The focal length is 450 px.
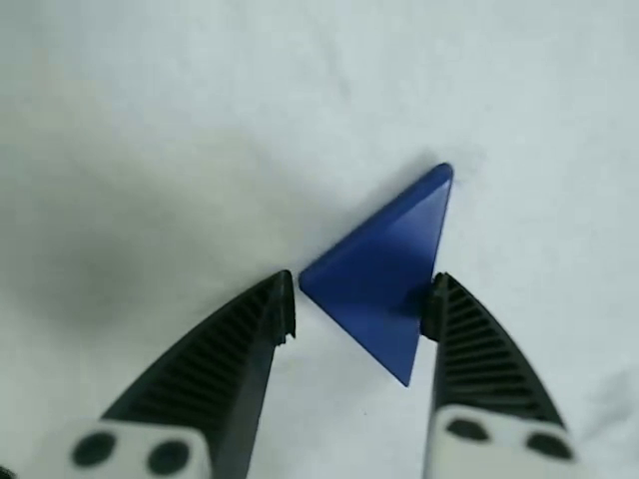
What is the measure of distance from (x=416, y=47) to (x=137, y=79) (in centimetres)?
7.4

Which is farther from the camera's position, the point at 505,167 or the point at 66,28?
the point at 505,167

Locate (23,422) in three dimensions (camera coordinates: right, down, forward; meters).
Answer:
(-0.099, 0.065, 0.155)

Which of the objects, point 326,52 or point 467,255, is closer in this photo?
point 326,52

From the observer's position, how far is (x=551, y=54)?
0.129 metres

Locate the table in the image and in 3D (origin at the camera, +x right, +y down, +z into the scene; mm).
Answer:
[151, 120], at (-44, -30, 122)

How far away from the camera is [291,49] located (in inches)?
4.67

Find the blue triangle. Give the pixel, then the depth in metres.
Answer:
(384, 274), 0.142 metres

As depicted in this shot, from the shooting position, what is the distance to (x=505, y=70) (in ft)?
0.423

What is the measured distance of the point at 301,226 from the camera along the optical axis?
138 millimetres

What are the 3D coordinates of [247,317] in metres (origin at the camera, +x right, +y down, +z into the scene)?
(-0.017, 0.022, 0.115)

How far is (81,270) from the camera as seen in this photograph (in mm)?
136

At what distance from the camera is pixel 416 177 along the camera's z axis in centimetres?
13.7

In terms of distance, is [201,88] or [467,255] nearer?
[201,88]

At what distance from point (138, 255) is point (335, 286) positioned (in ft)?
0.200

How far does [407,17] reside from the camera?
12.0 cm

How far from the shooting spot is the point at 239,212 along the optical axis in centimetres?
13.5

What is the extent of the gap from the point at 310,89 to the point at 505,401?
8.9cm

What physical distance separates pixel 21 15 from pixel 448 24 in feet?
0.348
